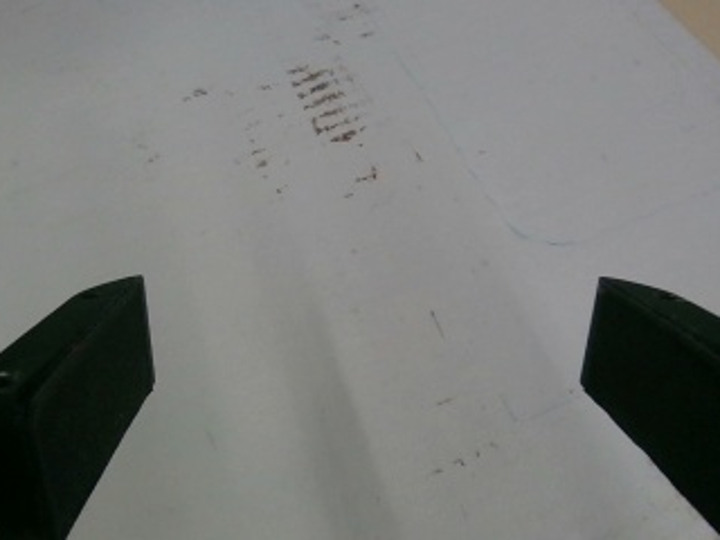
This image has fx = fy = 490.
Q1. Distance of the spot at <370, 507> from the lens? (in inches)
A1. 8.5 in.

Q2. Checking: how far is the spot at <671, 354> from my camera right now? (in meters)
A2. 0.079 m.

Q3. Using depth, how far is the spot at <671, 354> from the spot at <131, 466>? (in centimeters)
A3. 21.9 cm.

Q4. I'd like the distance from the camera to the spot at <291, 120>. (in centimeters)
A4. 31.0 cm.

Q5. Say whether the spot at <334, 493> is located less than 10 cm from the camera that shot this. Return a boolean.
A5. False

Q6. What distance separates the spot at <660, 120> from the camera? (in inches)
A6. 12.8 in.

